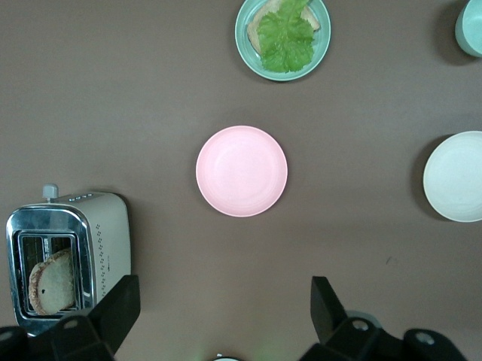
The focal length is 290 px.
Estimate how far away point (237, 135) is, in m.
0.644
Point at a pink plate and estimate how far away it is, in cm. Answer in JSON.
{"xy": [242, 167], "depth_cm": 65.5}
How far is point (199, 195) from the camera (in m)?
0.670
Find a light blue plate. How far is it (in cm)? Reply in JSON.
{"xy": [242, 37], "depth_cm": 61.1}
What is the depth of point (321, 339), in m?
0.130
